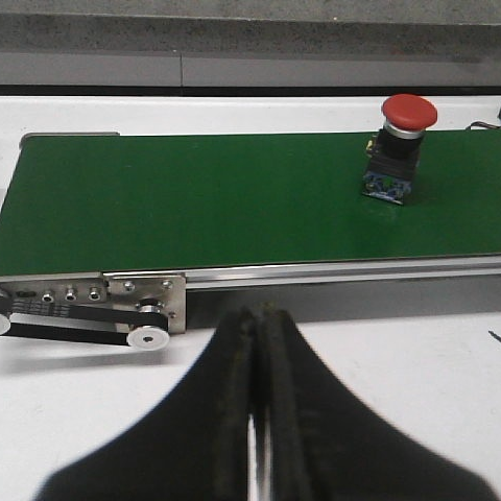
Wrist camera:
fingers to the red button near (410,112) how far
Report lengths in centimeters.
Roughly 29.6 cm

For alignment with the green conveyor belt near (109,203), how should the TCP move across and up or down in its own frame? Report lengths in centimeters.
Left: 10.4 cm; down: 4.4 cm

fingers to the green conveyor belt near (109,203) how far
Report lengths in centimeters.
Roughly 29.1 cm

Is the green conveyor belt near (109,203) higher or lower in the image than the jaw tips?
Higher

